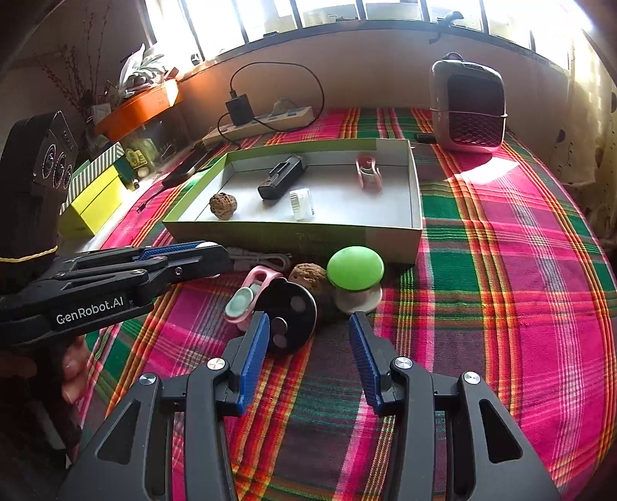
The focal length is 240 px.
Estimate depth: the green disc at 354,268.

13.5 centimetres

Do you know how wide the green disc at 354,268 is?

3.3 centimetres

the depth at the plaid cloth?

12.5 centimetres

